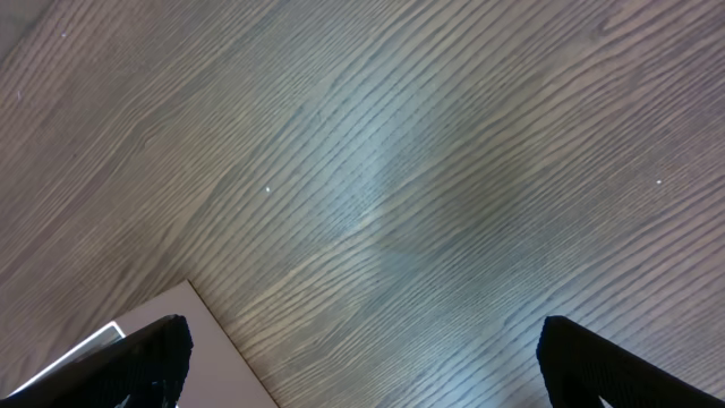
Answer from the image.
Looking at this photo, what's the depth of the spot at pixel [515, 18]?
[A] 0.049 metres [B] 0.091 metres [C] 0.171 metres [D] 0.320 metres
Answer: [D]
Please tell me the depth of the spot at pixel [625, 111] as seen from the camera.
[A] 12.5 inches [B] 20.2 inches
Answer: [A]
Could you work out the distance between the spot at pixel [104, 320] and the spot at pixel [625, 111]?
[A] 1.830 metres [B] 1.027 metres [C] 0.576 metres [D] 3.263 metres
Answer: [C]
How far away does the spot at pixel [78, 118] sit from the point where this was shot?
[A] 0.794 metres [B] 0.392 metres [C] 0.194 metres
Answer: [B]
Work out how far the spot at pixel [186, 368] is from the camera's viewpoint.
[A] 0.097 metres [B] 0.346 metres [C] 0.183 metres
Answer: [A]
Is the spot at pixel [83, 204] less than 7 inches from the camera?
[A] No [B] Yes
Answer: [A]
